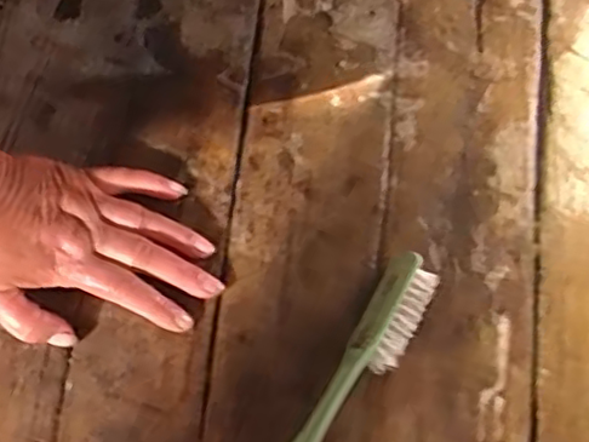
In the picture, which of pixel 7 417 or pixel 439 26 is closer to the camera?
pixel 7 417

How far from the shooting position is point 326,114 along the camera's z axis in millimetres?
515

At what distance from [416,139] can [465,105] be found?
0.041 m

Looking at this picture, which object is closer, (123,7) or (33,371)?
(33,371)

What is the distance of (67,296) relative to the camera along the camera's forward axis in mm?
455

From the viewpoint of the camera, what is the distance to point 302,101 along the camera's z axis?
1.686ft

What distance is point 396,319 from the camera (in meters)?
0.441

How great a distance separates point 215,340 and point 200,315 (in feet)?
0.059

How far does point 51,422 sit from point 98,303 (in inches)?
2.96

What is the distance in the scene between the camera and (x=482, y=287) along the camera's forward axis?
1.583 feet

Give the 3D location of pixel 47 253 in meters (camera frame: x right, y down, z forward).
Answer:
(-0.144, 0.019, 0.439)

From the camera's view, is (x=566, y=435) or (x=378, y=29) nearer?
(x=566, y=435)

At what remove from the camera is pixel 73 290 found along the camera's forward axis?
451 millimetres

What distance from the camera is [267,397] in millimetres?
450

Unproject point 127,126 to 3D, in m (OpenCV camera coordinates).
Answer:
(-0.111, -0.063, 0.508)

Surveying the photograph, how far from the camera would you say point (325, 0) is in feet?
1.780

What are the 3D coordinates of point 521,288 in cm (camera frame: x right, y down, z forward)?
(14.0, 4.2, 48.3)

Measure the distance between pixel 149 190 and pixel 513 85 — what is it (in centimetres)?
25.2

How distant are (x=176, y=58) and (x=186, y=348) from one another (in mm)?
202

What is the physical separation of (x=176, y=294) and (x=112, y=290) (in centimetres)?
3.9

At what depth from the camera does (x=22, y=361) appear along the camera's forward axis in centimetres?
45.1
